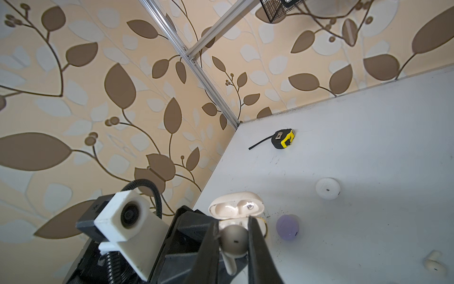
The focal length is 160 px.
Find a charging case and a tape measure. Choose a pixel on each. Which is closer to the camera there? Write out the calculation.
Charging case: at (232, 208), depth ≈ 11.8 cm
Tape measure: at (282, 137), depth ≈ 55.1 cm
Compare the depths: 11.8 < 55.1
Closer: charging case
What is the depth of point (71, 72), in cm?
48.9
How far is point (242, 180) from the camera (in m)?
0.579
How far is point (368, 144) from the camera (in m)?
0.389
